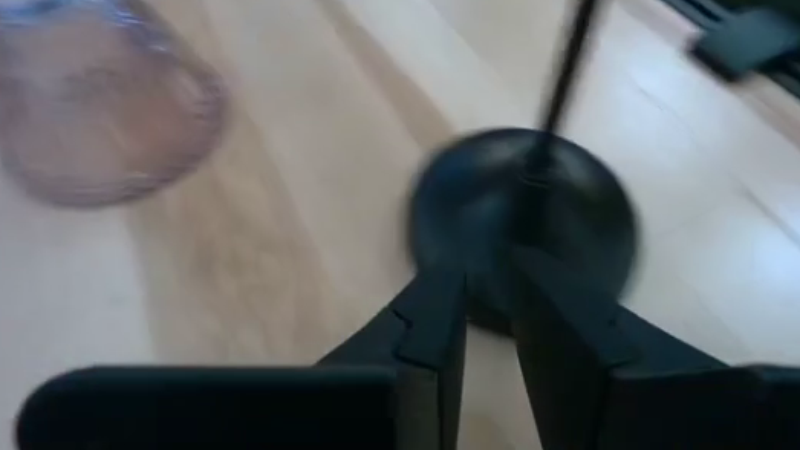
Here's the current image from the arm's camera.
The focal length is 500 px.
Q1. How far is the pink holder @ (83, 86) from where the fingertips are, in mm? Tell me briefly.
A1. Roughly 129 millimetres.

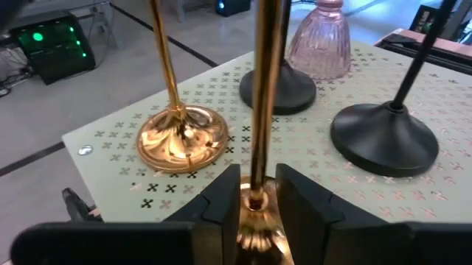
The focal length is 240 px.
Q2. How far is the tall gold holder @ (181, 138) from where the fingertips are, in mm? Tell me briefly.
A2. Roughly 73 millimetres.

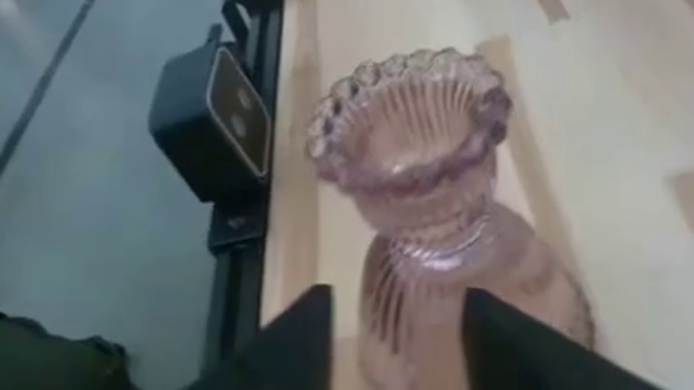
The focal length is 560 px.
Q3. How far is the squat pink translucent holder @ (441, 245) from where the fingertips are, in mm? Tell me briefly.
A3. Roughly 15 millimetres.

